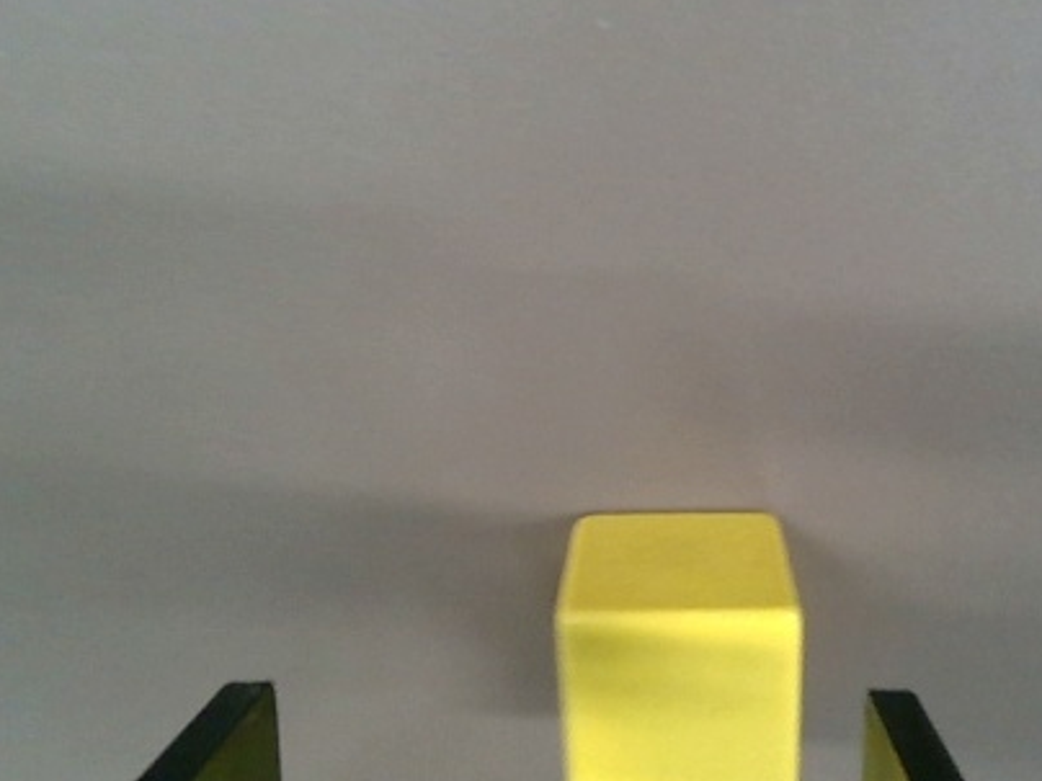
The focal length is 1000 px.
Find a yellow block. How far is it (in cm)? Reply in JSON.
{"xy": [677, 619], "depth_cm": 21.1}
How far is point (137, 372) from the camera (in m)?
0.245
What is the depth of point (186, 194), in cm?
23.3
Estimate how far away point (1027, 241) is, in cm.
23.3
